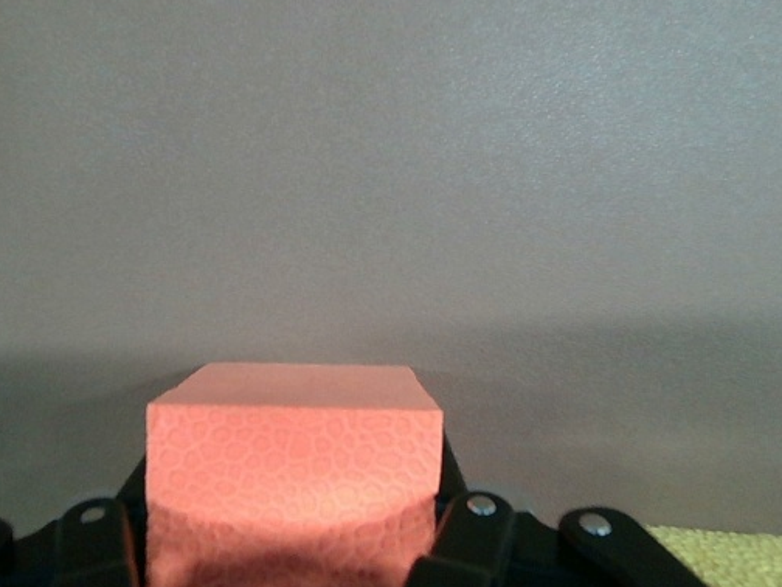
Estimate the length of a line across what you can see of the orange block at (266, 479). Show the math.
Physical span ~ 5.7 cm
Edge pixels: (146, 479), (438, 479)
Span in pixels = 438 - 146 = 292 px
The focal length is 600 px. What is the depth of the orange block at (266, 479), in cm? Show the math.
Depth = focal length * physical span / span in pixels = 600 * 5.7 / 292 = 11.7 cm
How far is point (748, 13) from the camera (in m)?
0.181
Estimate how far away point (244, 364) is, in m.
0.178
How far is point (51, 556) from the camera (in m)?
0.105
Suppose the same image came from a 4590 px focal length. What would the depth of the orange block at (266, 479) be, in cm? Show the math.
Depth = focal length * physical span / span in pixels = 4590 * 5.7 / 292 = 89.6 cm
